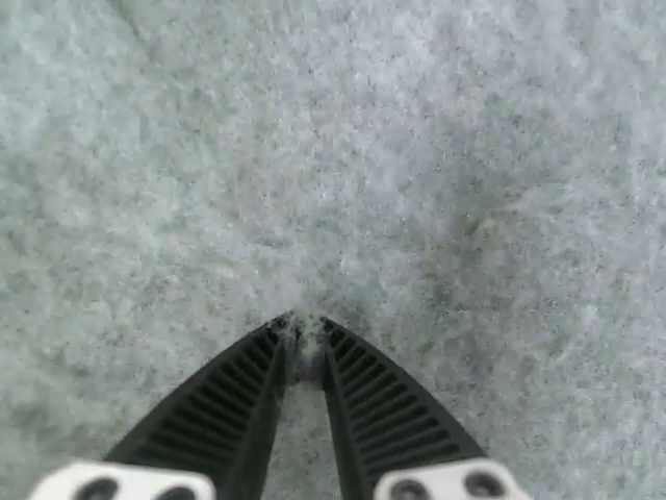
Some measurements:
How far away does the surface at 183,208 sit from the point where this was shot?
I'd say 12.7 cm.
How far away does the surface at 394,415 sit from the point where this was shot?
I'd say 9.6 cm.
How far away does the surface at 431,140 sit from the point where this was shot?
I'd say 14.5 cm.
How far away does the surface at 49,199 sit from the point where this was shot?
I'd say 11.9 cm.
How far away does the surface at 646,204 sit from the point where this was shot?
I'd say 16.4 cm.
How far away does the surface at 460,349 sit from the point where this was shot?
I'd say 14.6 cm.
